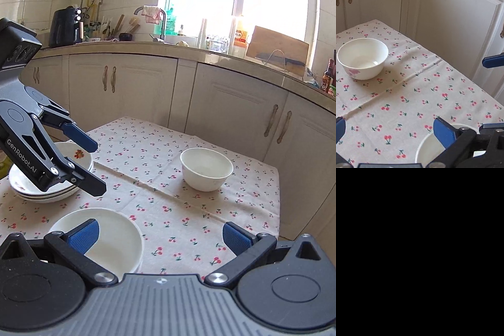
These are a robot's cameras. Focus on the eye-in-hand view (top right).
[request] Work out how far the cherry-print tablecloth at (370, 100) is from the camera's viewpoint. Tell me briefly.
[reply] Around 30.4 centimeters.
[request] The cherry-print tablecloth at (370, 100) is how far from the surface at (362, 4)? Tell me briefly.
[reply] Roughly 62.2 centimeters in a straight line.
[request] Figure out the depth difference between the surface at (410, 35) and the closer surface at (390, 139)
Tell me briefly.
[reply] 75.2 centimeters.
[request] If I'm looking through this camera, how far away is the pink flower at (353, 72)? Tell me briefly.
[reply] Estimated at 30.1 centimeters.
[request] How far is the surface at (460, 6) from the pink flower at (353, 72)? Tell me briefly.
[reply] Close to 61.3 centimeters.
